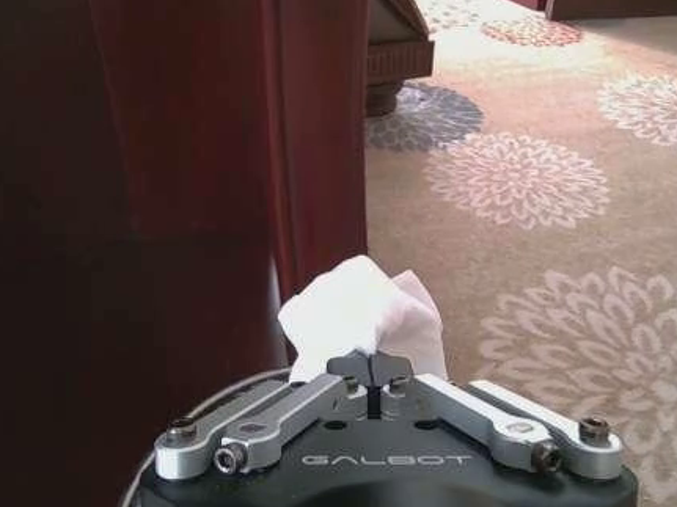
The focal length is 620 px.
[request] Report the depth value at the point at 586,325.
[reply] 79.0 cm
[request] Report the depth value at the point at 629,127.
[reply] 123.7 cm
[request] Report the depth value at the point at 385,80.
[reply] 118.0 cm
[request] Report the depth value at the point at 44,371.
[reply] 64.3 cm
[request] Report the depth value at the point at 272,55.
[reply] 37.5 cm
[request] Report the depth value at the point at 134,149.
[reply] 73.7 cm
